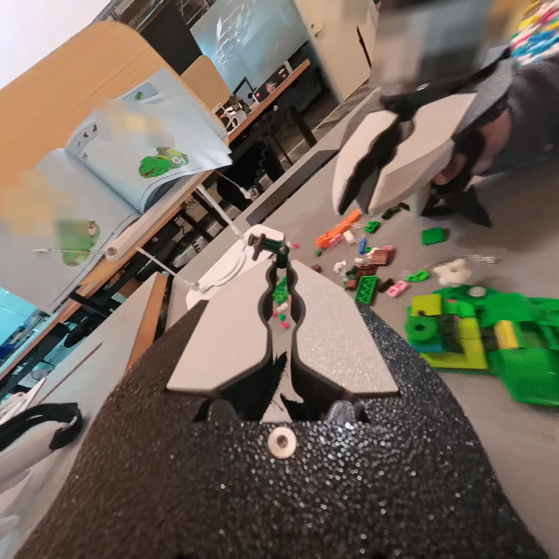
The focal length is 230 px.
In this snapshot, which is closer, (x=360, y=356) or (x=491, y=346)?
(x=360, y=356)

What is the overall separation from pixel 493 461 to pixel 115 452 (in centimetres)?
16.4

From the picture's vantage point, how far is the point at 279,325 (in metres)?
0.27

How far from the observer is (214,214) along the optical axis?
6.568 ft

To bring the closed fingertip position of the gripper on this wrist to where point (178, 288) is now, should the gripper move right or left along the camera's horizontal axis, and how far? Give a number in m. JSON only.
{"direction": "left", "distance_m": 0.255}

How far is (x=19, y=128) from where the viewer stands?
30.0cm

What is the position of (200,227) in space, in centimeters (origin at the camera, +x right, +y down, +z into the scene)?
(-68.5, -45.1, 202.4)

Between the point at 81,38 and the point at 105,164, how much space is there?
17.6cm

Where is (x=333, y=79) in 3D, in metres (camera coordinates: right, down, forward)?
(0.796, -2.942, 3.457)

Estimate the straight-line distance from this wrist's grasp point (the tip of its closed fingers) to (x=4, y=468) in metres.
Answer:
0.40

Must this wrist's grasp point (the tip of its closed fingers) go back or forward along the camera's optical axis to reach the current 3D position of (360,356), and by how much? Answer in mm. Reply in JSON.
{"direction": "back", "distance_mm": 71}

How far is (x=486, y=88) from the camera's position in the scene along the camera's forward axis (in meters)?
0.14

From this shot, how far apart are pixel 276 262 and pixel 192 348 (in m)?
0.07

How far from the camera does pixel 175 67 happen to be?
1270 mm

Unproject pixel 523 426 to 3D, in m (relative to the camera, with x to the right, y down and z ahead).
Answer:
(0.121, 0.073, 0.116)

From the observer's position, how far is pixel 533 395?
0.11m

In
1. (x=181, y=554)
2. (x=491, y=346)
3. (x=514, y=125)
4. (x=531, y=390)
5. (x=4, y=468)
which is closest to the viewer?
(x=181, y=554)

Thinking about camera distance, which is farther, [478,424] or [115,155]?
[115,155]

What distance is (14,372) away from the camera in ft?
6.10

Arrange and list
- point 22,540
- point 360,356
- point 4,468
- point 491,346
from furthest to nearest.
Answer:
point 4,468 > point 22,540 > point 491,346 > point 360,356

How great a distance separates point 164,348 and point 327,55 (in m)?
4.67

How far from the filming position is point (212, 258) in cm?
57.7

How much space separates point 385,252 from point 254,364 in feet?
0.68

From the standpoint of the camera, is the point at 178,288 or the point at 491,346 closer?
the point at 491,346

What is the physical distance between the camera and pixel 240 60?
10.233 feet

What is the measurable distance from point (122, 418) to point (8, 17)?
4.41 m

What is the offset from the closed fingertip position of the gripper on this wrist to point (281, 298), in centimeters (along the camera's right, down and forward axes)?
(0.3, 3.3, 15.2)
